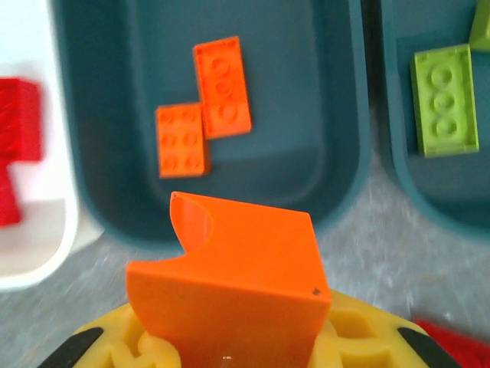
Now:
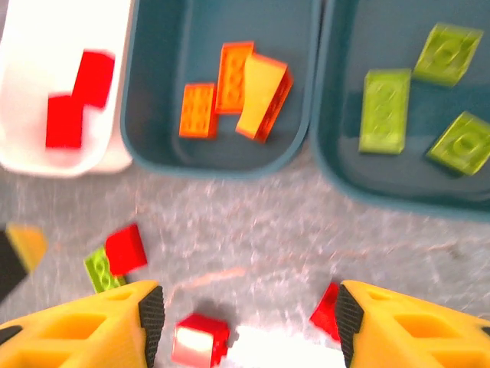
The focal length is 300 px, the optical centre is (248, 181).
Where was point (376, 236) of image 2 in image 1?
[453, 251]
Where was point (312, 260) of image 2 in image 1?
[383, 295]
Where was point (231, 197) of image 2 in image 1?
hidden
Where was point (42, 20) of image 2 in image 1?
out of view
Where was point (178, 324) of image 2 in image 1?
out of view
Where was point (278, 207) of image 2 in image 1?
[325, 242]
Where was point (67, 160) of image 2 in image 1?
[8, 243]
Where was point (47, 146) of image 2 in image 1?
out of view
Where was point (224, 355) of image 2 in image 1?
out of view
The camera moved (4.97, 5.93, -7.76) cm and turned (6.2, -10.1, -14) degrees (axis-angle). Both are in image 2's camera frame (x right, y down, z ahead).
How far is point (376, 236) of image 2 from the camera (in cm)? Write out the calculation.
In image 1: (453, 251)
Lens distortion: small
With the camera's turn undone = (453, 251) rotated by (-6.2, 10.1, 14) degrees = (520, 365)
Shift in x = 520 - 376 = 144 px
Pixels from centre = 520 - 248 = 272 px
Depth = (focal length · move right - pixels from centre · move ahead) / shift = (300 · 4.97 - 272 · (-7.76)) / 144 = (1491 - (-2110.72)) / 144 = 3601.72 / 144 = 25.0 cm
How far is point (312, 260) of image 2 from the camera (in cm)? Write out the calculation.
In image 1: (383, 295)
Lens distortion: small
With the camera's turn undone = (383, 295) rotated by (-6.2, 10.1, 14) degrees = (420, 389)
Shift in y = 389 - 260 = 129 px
Pixels from centre = 389 - 181 = 208 px
Depth = (focal length · move down - pixels from centre · move ahead) / shift = (300 · 5.93 - 208 · (-7.76)) / 129 = (1779 - (-1614.08)) / 129 = 3393.08 / 129 = 26.3 cm
